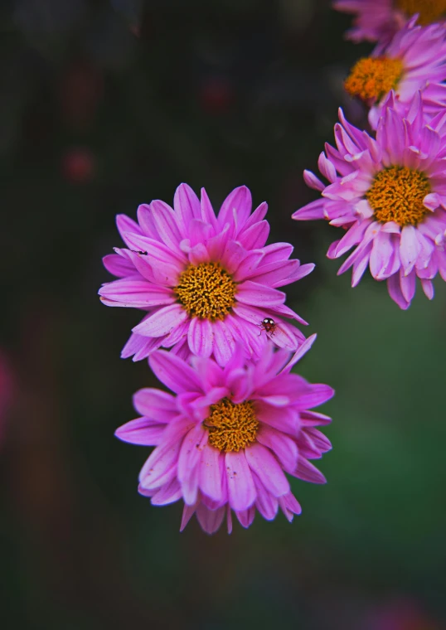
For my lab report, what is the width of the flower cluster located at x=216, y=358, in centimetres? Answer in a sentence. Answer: The true width of the flower cluster located at x=216, y=358 is 4.9 centimetres.
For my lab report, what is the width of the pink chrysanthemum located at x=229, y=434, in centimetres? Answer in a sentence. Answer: The true width of the pink chrysanthemum located at x=229, y=434 is 5.2 centimetres.
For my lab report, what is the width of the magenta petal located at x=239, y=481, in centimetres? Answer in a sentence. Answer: The true width of the magenta petal located at x=239, y=481 is 0.6 centimetres.
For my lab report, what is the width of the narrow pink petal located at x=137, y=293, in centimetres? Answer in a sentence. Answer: The true width of the narrow pink petal located at x=137, y=293 is 0.7 centimetres.
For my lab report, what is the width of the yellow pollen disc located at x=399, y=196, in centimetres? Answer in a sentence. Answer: The true width of the yellow pollen disc located at x=399, y=196 is 1.7 centimetres.
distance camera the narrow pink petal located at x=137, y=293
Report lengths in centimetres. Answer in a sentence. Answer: Along the camera's viewing axis, the narrow pink petal located at x=137, y=293 is 20.9 centimetres out.
